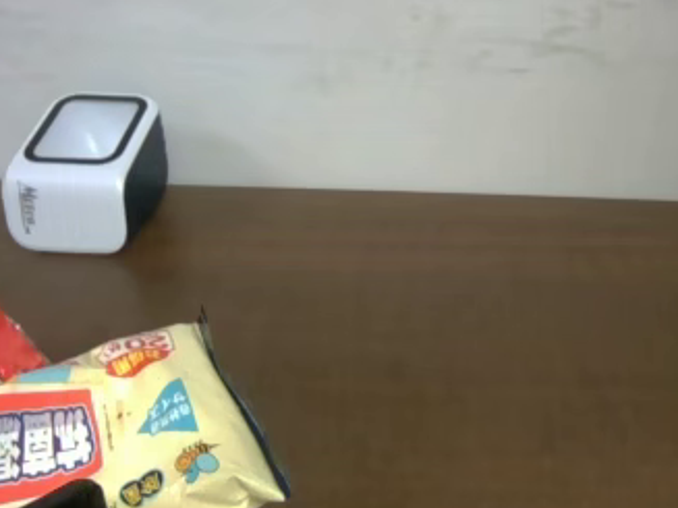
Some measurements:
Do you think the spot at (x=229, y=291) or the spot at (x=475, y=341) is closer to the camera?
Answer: The spot at (x=475, y=341) is nearer.
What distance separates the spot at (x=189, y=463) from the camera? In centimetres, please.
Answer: Roughly 28.1 cm.
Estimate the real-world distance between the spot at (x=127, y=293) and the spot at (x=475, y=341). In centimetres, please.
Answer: Roughly 23.8 cm in a straight line.
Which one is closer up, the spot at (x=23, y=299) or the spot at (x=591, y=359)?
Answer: The spot at (x=591, y=359), it seems.
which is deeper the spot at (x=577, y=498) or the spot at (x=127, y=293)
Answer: Probably the spot at (x=127, y=293).
